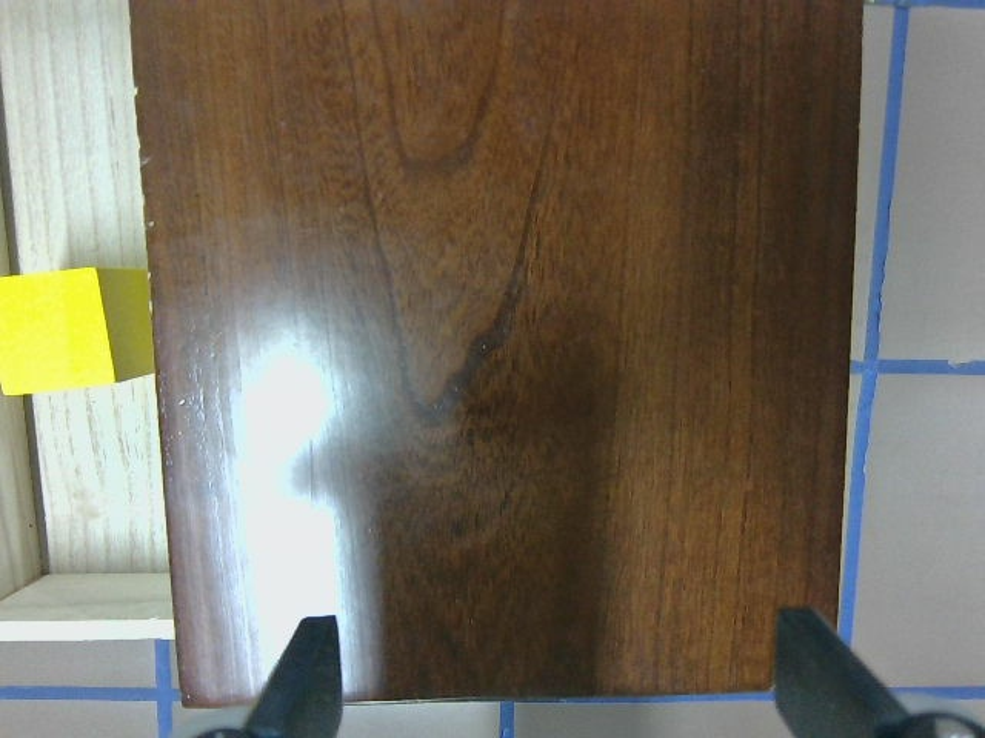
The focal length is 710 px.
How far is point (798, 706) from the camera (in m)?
0.14
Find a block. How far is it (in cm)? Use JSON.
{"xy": [73, 323], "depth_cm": 30.8}
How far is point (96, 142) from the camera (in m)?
0.34
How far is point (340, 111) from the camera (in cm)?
25.8
